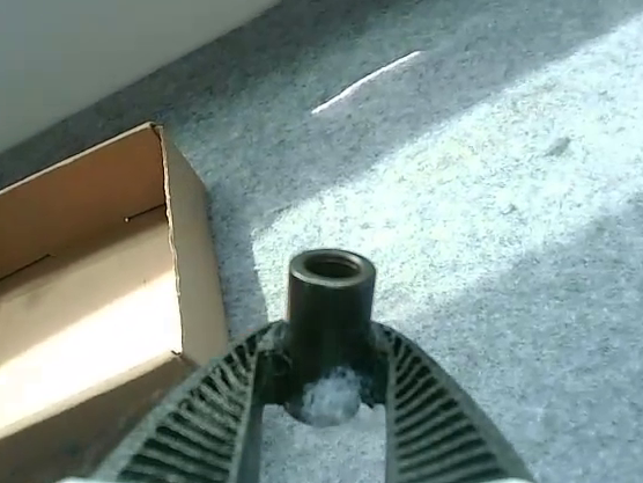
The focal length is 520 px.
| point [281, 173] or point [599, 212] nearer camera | Point [599, 212]. |
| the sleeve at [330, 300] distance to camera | 102 mm. |
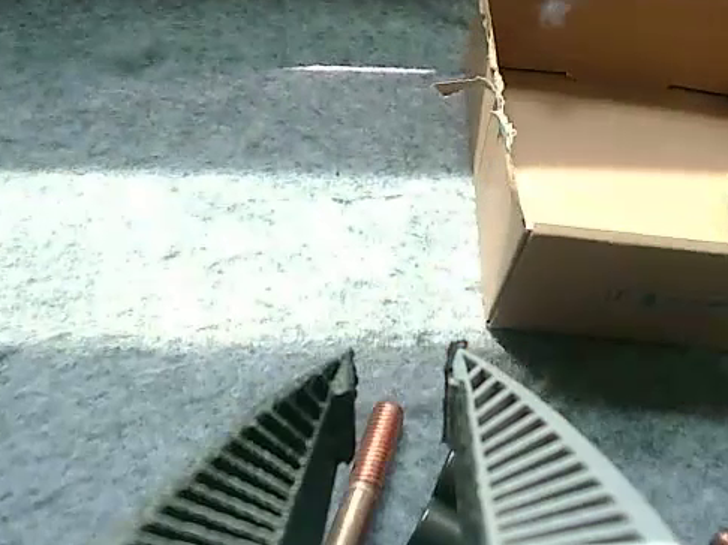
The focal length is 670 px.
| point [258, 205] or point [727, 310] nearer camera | Point [727, 310]. |
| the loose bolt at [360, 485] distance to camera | 185 mm. |
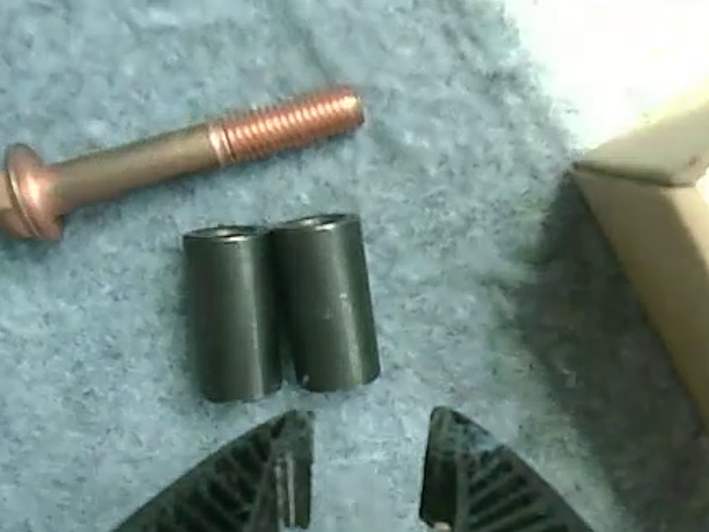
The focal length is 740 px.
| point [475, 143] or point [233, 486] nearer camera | Point [233, 486]. |
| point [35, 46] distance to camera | 152 mm. |
